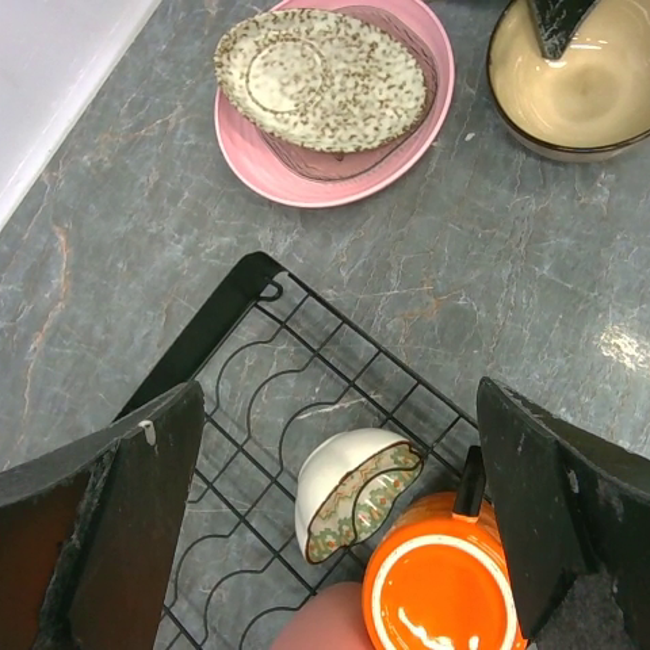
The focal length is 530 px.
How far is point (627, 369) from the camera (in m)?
0.352
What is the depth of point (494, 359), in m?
0.377
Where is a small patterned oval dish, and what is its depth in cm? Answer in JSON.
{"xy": [347, 500], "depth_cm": 37.6}
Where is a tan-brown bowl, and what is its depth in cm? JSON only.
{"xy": [633, 67], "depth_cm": 36.1}
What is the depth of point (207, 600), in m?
0.389
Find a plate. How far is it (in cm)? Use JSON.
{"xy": [290, 175], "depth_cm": 42.3}
